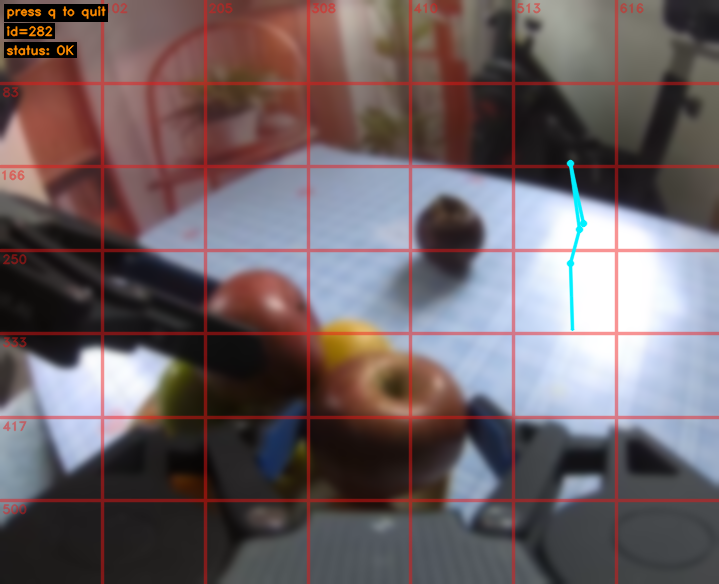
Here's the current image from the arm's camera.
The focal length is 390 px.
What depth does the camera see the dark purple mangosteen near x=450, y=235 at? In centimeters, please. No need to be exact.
31
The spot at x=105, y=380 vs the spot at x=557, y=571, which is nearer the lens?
spot at x=557, y=571
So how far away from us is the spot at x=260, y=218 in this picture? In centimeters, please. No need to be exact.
49
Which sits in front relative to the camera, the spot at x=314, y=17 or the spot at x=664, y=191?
spot at x=314, y=17
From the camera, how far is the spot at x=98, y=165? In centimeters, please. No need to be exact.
80
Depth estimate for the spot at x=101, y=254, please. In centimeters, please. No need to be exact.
17
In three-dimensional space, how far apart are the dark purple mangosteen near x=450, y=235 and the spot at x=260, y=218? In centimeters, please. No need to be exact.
27
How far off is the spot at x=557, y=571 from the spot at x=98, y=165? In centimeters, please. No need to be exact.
107
